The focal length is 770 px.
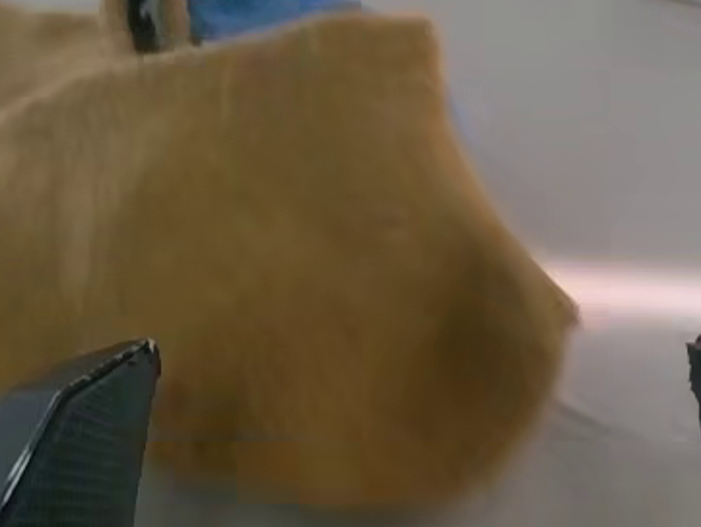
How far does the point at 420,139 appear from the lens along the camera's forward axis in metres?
0.137

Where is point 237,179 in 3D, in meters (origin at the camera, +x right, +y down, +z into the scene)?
(-0.020, -0.015, 0.134)

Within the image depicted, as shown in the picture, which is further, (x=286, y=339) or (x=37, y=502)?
(x=286, y=339)

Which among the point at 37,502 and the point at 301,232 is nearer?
the point at 37,502

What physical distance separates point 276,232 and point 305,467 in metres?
0.041

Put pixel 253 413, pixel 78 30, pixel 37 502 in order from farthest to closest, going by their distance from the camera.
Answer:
pixel 78 30
pixel 253 413
pixel 37 502

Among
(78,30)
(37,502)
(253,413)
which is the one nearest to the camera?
(37,502)

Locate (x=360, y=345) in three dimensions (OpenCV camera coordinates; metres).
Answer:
(0.002, 0.014, 0.133)

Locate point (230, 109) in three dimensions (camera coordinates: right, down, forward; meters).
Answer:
(-0.021, -0.027, 0.135)

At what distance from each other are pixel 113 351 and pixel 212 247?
0.037 m

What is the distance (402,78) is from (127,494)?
8.4 cm

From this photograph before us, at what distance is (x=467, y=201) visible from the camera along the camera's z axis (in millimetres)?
138

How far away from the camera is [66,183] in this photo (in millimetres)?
139

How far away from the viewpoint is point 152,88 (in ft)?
0.455

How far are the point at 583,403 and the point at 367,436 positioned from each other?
51 mm

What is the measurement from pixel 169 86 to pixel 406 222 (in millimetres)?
49

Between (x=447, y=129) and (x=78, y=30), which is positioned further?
(x=78, y=30)

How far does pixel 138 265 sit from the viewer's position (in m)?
0.132

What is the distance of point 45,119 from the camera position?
0.144 meters

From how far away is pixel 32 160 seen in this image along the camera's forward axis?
0.465ft

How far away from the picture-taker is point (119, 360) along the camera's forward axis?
93mm

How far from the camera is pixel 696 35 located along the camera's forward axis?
0.907ft

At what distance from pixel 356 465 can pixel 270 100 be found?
66mm
